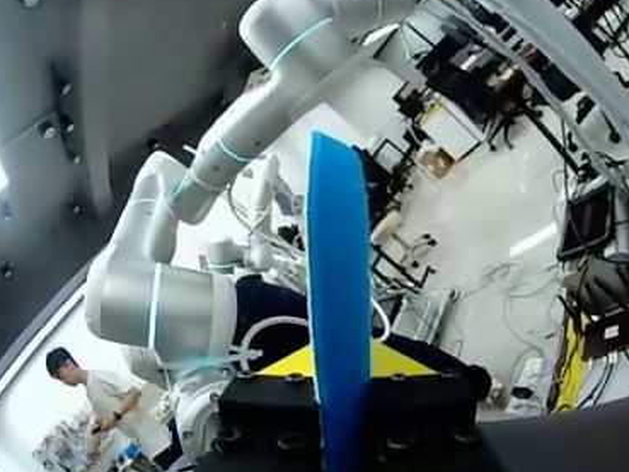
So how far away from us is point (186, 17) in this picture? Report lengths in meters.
approximately 3.212 meters
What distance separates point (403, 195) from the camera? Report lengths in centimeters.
approximately 477.3 centimeters
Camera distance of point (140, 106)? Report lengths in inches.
approximately 146.5 inches
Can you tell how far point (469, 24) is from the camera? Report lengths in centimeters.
approximately 75.8 centimeters
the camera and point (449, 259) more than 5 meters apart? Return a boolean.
false
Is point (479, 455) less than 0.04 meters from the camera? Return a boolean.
false
